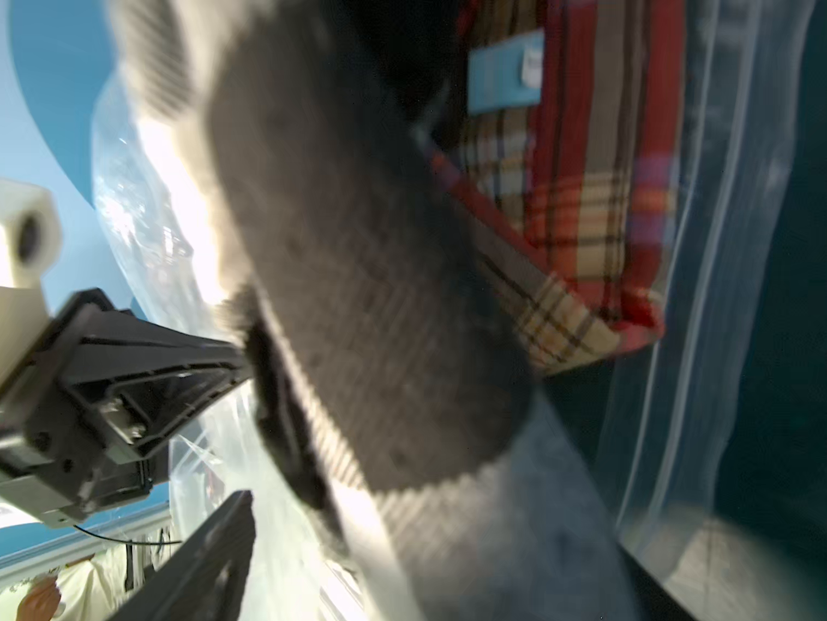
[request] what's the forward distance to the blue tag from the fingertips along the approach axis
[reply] 3.1 inches.
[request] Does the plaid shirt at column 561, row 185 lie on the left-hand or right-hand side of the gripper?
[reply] Right.
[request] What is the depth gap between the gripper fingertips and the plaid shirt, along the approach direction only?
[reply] 1.9 inches.
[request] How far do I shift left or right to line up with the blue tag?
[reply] Right 1.4 inches.
